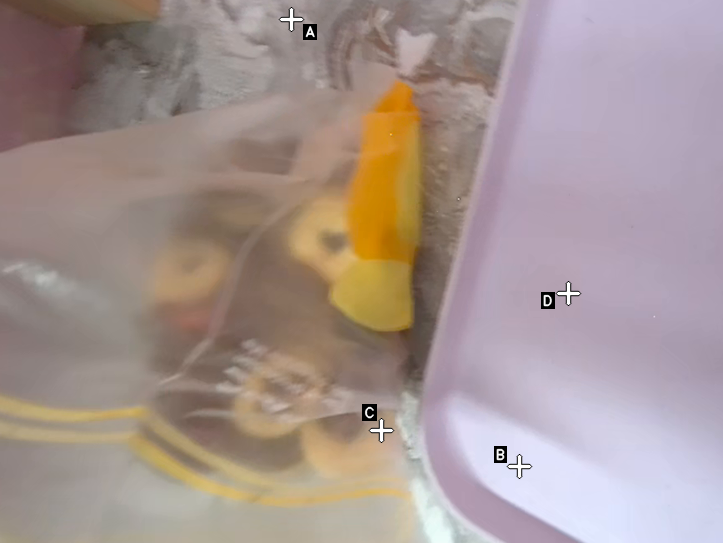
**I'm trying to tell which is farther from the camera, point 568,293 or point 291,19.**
point 291,19

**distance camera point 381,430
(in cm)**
20.4

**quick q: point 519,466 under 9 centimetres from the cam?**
nope

